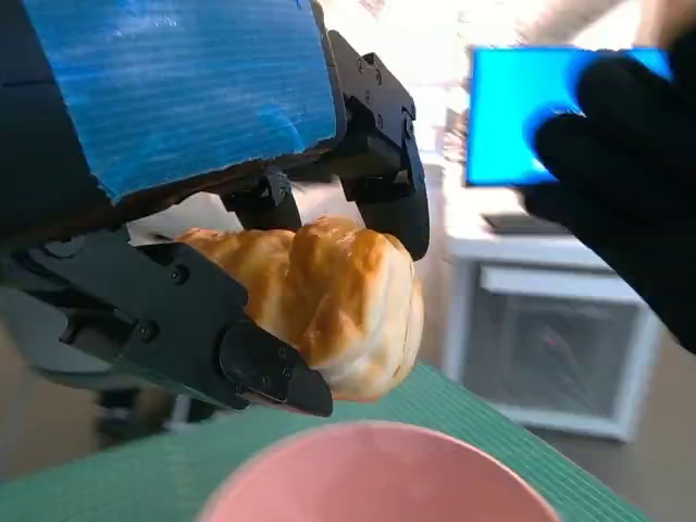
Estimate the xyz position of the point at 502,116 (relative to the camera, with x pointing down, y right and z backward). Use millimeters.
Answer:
(-355, 378, -1026)

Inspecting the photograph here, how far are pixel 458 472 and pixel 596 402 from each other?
1127mm

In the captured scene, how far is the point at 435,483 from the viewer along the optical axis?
276 mm

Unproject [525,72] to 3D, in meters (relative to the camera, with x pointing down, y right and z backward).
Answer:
(-0.451, 0.422, -0.997)

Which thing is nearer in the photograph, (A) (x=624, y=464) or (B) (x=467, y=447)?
(B) (x=467, y=447)

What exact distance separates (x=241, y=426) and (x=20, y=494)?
7.43 inches

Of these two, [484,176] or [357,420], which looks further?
[484,176]

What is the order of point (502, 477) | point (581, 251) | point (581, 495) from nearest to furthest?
point (502, 477), point (581, 495), point (581, 251)

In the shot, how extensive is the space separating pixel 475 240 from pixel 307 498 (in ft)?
2.787

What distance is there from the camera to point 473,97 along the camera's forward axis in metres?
1.016

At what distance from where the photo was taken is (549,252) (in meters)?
0.992

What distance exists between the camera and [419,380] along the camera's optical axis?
53.6 cm

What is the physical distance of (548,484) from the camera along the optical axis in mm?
374

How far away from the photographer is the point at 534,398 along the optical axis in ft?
3.899

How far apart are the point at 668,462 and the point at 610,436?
135 mm

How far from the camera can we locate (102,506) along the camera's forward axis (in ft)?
1.132

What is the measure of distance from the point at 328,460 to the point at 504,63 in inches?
39.74

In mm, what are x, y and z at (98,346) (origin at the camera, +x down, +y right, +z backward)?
(15, -44, -75)

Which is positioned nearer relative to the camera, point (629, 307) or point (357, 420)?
point (357, 420)

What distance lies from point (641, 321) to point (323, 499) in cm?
113.7

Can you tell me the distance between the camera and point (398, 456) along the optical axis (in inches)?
11.10

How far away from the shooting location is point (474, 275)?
3.559ft

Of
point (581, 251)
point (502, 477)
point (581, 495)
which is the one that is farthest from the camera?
point (581, 251)
